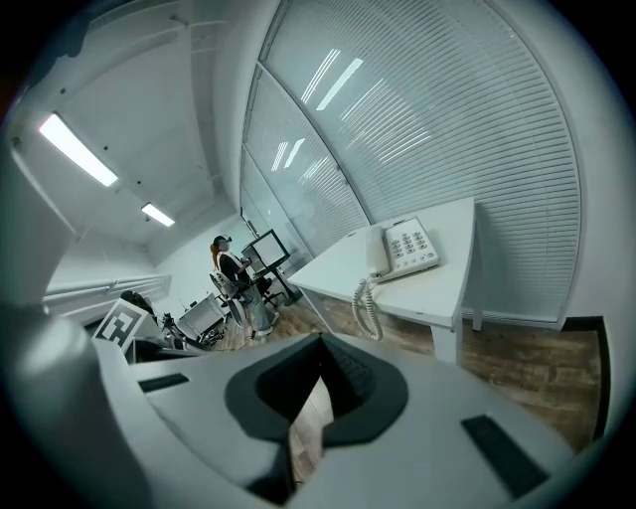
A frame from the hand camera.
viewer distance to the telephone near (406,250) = 32.6 centimetres
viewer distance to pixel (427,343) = 75.7 centimetres
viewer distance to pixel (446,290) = 20.4 centimetres
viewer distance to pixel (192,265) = 367.2 centimetres
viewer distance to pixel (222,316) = 402.0 centimetres
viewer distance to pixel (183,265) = 357.9 centimetres
